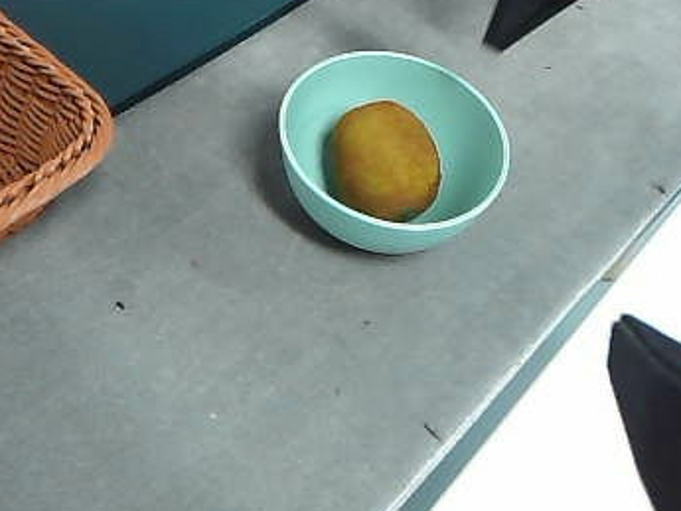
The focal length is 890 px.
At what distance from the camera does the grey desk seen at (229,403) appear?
41.1 cm
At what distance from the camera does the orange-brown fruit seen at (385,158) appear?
46.6 cm
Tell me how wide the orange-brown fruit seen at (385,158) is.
5.6 cm
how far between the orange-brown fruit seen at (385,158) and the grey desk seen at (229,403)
14.6 cm
